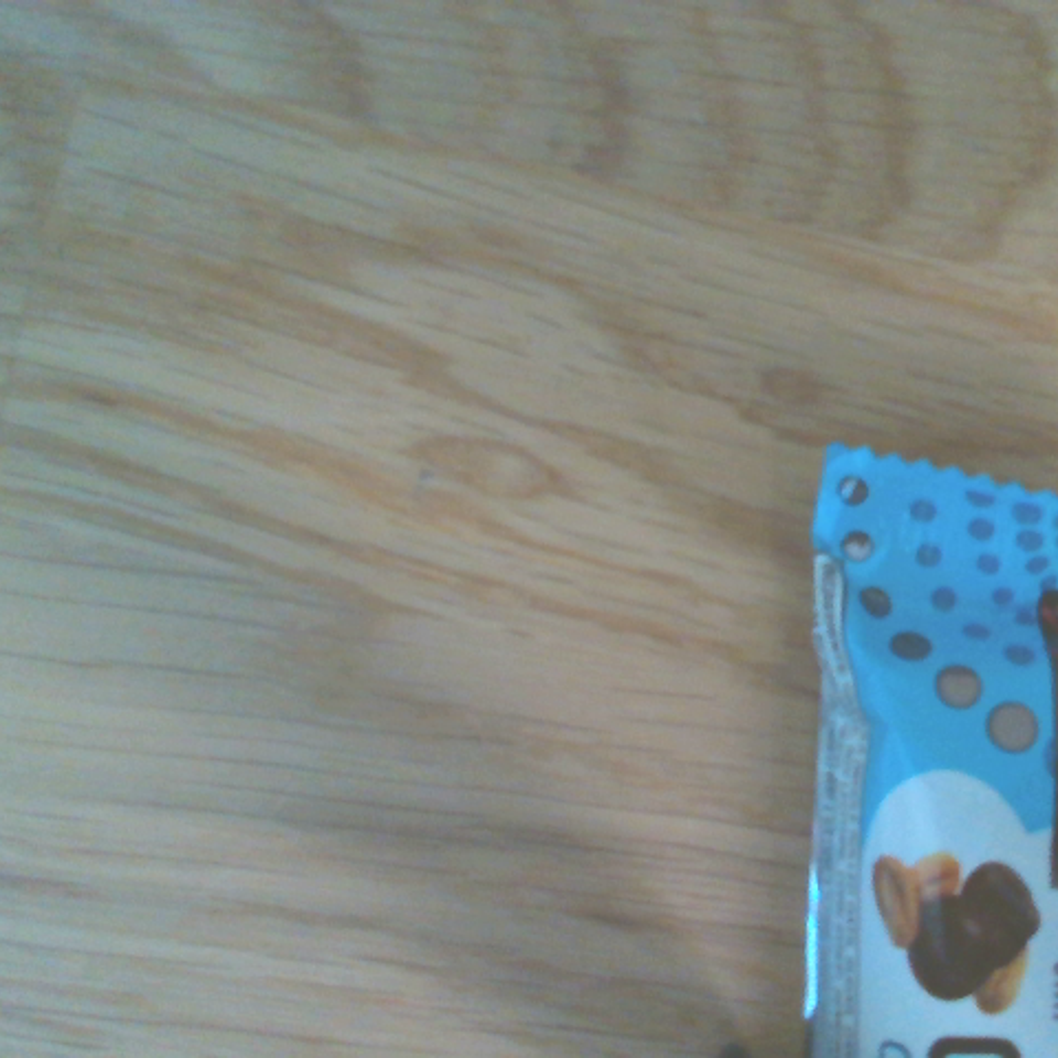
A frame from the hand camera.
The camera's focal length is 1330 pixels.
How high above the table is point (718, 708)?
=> Its height is 0.0 centimeters.
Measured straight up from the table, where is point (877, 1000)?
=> It's 1.7 centimeters up.
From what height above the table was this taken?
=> The camera is at 14.5 centimeters.
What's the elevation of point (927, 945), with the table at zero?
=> It's 1.9 centimeters up.
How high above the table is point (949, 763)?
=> It's 1.7 centimeters up.
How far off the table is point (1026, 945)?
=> It's 2.0 centimeters up.
